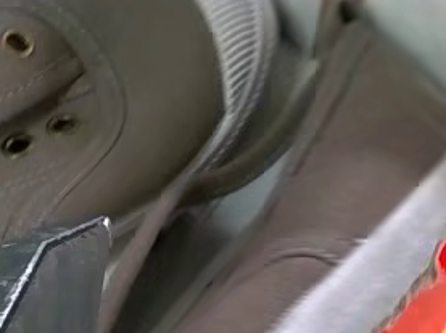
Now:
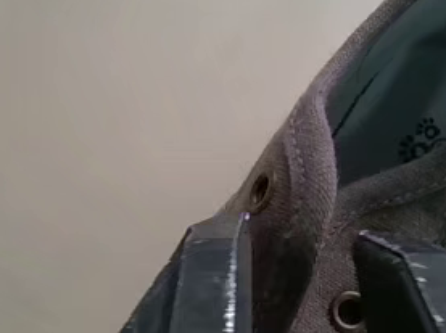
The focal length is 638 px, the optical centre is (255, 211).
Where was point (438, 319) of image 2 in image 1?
on the gripper
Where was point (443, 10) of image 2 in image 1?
out of view
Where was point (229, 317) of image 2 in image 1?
on the gripper
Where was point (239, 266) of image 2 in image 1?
on the gripper
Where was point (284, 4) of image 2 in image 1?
out of view
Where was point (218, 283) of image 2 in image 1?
on the gripper
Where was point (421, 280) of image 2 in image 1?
on the gripper
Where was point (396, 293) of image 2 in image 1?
on the gripper
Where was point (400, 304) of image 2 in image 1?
on the gripper
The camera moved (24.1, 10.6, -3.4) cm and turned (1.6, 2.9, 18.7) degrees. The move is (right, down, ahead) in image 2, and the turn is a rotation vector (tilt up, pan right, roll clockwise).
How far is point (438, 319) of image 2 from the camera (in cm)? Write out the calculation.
Match in image 1: it moves with the camera, so can't triangulate
Estimated depth ≈ 7.0 cm
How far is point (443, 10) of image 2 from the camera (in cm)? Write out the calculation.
Match in image 1: out of view, so can't triangulate
Estimated depth ≈ 14.1 cm
